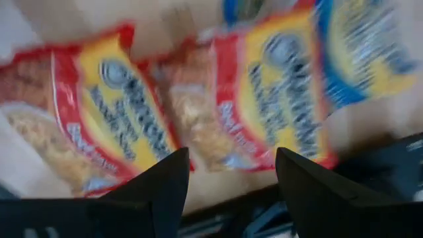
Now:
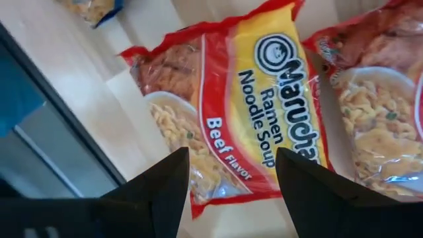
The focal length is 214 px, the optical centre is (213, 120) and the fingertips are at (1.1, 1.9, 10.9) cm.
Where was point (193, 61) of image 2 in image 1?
[44, 76]
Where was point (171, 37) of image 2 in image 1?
[21, 53]
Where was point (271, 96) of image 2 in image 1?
[121, 106]
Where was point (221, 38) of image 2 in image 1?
[67, 58]
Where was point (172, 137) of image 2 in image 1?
[37, 142]
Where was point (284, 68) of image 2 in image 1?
[126, 85]
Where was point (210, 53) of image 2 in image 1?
[59, 71]
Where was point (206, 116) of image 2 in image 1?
[65, 123]
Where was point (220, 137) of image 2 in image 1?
[82, 139]
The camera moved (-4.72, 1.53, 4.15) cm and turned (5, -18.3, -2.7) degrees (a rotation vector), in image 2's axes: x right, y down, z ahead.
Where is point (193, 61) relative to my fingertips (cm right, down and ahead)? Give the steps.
In image 1: (44, 76)
Lens distortion: small
Corrected for the turn = (44, 76) rotated by (-5, 18.3, 2.7) degrees = (138, 96)
Shift in x = 138 - 193 = -55 px
Pixels from centre = 138 - 213 = -75 px
Depth = (focal length * move right - pixels from centre * move ahead) / shift = (214 * (-4.72) - (-75) * 4.15) / (-55) = (-1010.08 - (-311.25)) / (-55) = -698.83 / (-55) = 12.7 cm
Right of the camera = (x - centre x) * depth / focal length = (193 - 213) * 12.7 / 214 = -1.2 cm
Down from the camera = (y - centre y) * depth / focal length = (61 - 120) * 12.7 / 214 = -3.5 cm
Offset = (right, down, depth) - fingertips = (-1.2, -3.5, 12.7) - (1.1, 1.9, 10.9) = (-2.3, -5.4, 1.8) cm
Is that point where the fingertips would close? no
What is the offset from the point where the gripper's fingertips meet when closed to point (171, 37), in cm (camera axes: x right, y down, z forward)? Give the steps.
In image 1: (21, 53)
Lens distortion: small
Corrected for the turn = (21, 53) rotated by (-5, 18.3, 2.7) degrees = (124, 78)
Shift in x = 124 - 171 = -47 px
Pixels from centre = 124 - 213 = -89 px
Depth = (focal length * move right - pixels from centre * move ahead) / shift = (214 * (-4.72) - (-89) * 4.15) / (-47) = (-1010.08 - (-369.35)) / (-47) = -640.73 / (-47) = 13.6 cm
Right of the camera = (x - centre x) * depth / focal length = (171 - 213) * 13.6 / 214 = -2.7 cm
Down from the camera = (y - centre y) * depth / focal length = (37 - 120) * 13.6 / 214 = -5.3 cm
Offset = (right, down, depth) - fingertips = (-2.7, -5.3, 13.6) - (1.1, 1.9, 10.9) = (-3.8, -7.2, 2.7) cm
Is that point where the fingertips would close? no
